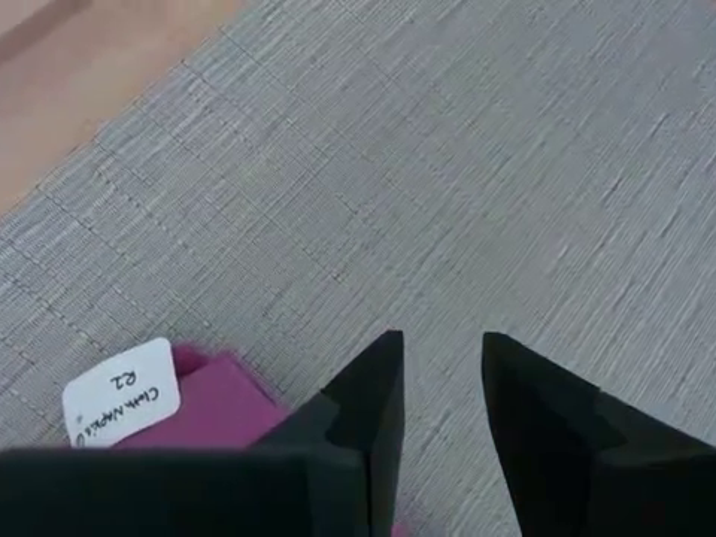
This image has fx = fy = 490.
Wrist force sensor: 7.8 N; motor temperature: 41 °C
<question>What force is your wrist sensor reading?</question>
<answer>7.8 N</answer>
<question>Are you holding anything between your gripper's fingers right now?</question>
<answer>No, nothing.</answer>
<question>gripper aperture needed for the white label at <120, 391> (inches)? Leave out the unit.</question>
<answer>1.3</answer>
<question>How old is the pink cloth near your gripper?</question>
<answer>I can't tell the cloth's age from a photo.</answer>
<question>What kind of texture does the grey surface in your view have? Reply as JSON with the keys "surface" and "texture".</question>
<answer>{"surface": "grey", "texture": "fine woven lines"}</answer>
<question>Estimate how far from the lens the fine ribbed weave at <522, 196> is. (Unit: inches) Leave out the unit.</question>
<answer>10.3</answer>
